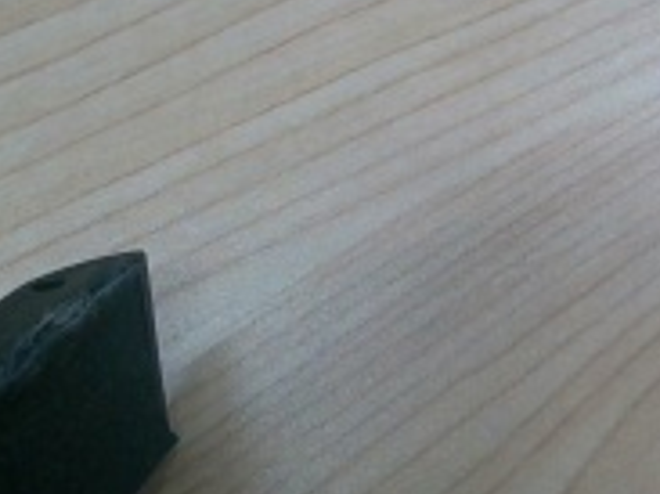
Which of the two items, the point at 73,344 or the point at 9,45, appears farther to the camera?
the point at 9,45

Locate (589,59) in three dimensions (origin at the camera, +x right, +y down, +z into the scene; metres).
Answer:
(0.040, -0.029, 0.115)

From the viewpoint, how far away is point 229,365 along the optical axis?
0.103m

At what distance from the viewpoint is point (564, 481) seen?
9.0 centimetres

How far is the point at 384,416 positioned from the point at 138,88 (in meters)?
0.063

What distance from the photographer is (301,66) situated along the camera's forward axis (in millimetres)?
123

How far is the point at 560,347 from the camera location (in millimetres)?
97

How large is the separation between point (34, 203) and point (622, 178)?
0.272ft

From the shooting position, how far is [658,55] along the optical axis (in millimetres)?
114

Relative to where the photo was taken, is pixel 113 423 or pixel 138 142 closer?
pixel 113 423

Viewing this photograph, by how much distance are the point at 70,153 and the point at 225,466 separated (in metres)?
0.053

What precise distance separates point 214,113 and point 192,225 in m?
0.019

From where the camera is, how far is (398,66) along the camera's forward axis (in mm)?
120

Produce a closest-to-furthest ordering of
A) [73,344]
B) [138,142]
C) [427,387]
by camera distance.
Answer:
[73,344]
[427,387]
[138,142]

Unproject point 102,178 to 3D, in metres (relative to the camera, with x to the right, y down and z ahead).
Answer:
(-0.032, -0.010, 0.119)

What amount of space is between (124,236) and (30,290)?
31 millimetres

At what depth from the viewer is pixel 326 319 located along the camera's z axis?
104 mm

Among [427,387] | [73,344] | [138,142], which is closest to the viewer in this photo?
[73,344]

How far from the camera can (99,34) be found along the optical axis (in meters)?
0.131

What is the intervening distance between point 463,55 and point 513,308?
0.042 meters

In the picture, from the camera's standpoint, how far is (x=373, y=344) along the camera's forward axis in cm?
10.1

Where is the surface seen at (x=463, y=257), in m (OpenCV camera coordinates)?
(0.018, 0.001, 0.104)

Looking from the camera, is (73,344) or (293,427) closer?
(73,344)
